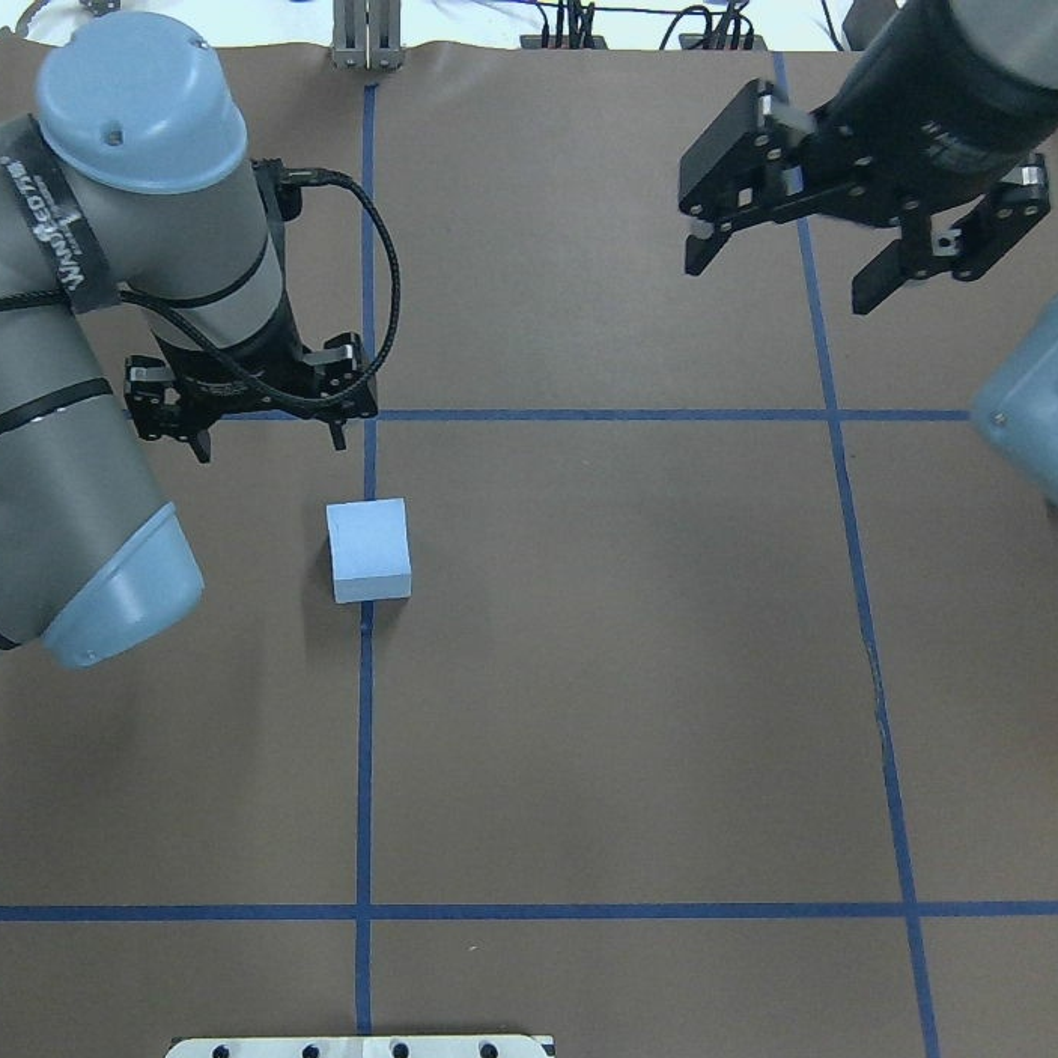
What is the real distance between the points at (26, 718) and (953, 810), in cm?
70.4
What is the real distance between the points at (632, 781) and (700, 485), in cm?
25.7
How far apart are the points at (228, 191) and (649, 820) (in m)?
0.556
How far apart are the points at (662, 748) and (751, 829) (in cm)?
8.6
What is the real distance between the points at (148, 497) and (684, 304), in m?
0.635
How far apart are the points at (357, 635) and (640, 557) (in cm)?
23.8
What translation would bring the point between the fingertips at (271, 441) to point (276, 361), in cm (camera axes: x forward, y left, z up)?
-14.0, -1.9, 3.0
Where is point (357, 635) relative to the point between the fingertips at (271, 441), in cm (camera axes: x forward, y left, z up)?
11.3, -5.4, -14.2
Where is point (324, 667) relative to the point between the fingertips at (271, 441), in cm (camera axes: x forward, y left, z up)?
10.7, -2.9, -16.6
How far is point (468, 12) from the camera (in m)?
1.198
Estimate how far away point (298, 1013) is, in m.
0.734
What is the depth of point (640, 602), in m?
0.843
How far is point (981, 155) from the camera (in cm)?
39.1
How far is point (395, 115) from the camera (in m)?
1.017
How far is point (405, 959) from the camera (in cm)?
74.9
